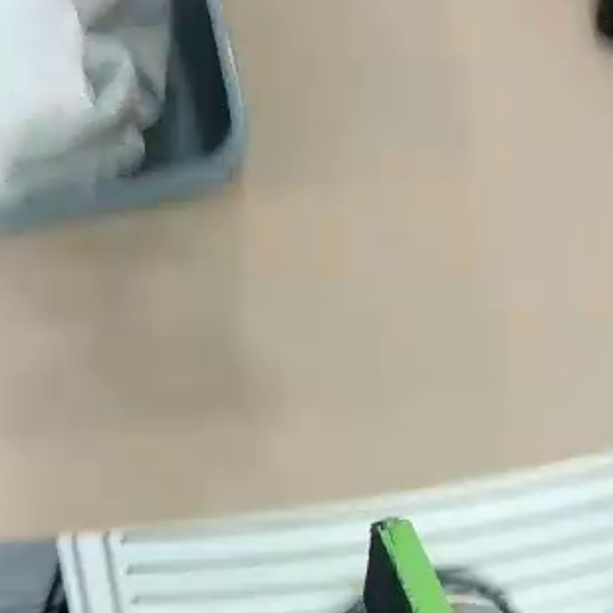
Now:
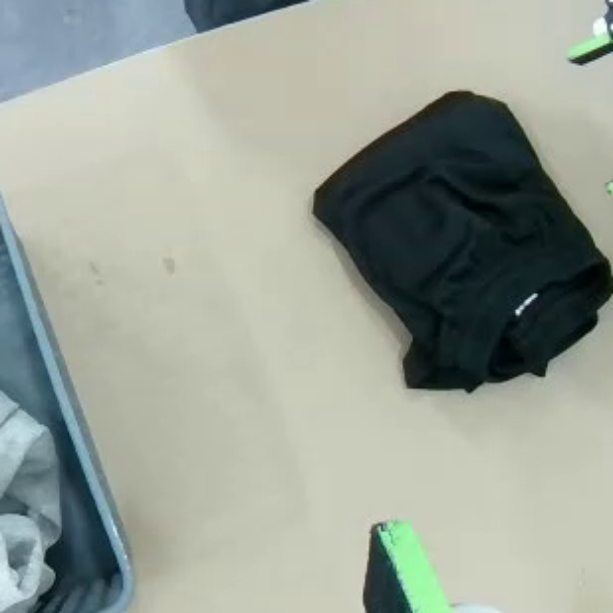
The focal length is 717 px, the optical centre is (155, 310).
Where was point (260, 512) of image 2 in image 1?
[406, 134]
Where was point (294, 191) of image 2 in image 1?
out of view
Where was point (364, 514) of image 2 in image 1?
[528, 169]
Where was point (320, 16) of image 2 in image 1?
out of view
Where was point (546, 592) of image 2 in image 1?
out of view
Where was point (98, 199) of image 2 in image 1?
out of view
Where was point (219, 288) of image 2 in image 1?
out of view
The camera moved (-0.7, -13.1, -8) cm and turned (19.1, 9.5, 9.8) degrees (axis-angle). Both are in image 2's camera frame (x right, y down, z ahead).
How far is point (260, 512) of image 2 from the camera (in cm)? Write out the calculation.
In image 1: (406, 134)
Lens distortion: too large to triangulate
Depth ~ 50.7 cm
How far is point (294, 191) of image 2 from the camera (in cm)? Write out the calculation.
In image 1: out of view, so can't triangulate
Depth ~ 55.9 cm
